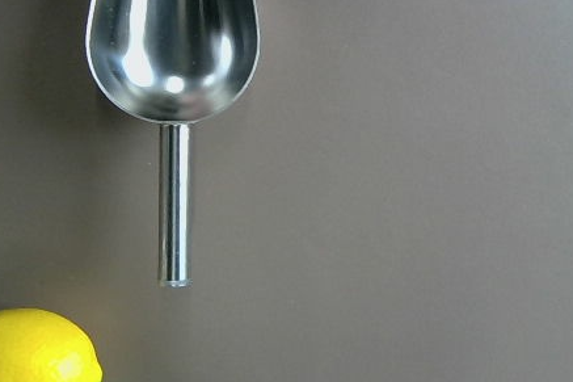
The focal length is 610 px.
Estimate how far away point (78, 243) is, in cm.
39.9
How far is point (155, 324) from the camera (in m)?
0.413
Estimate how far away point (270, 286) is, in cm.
42.0
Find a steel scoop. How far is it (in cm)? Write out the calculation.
Position in the image: (173, 37)
Endpoints: (98, 85), (245, 85)
Apparent span = 245 - 98 = 147 px
True span ~ 8.3 cm
Distance = focal length * true span / apparent span = 610 * 8.3 / 147 = 34.4 cm
